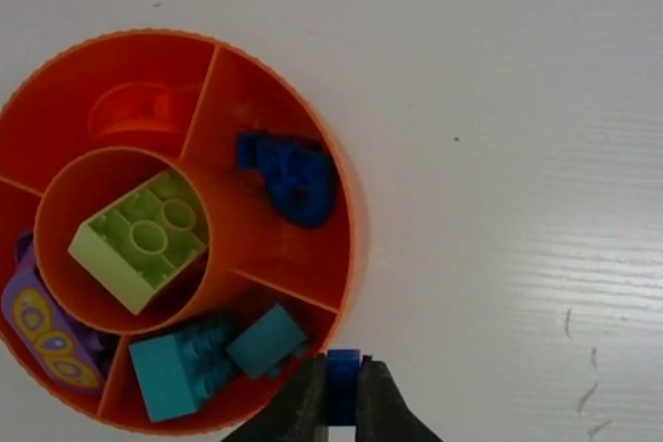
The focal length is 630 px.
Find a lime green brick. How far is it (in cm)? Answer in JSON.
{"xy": [150, 234], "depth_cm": 21.1}
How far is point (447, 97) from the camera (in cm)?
30.2
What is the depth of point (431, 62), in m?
0.301
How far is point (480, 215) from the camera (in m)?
0.307
